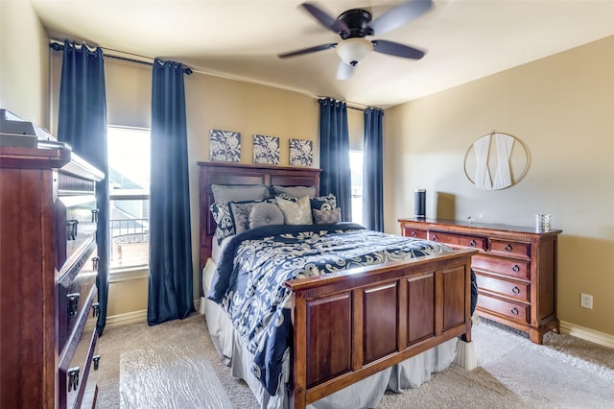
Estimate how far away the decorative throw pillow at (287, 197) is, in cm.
334.2
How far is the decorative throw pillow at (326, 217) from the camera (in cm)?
330.3
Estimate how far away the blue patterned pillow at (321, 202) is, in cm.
342.7
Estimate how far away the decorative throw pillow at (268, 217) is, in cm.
289.5
